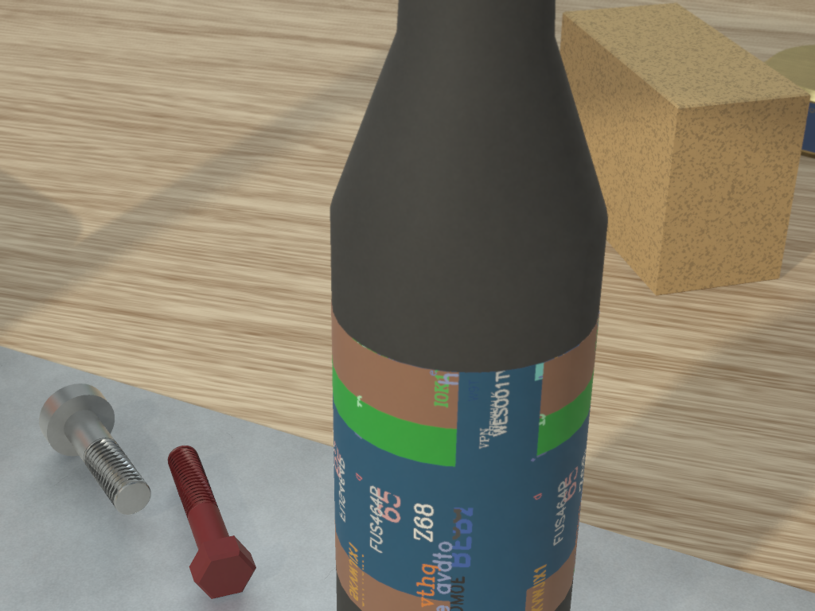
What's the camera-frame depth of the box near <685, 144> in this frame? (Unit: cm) 53 centimeters
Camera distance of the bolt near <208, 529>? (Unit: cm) 39 centimeters
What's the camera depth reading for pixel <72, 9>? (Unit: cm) 87 centimeters
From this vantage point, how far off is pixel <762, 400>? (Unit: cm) 50 centimeters
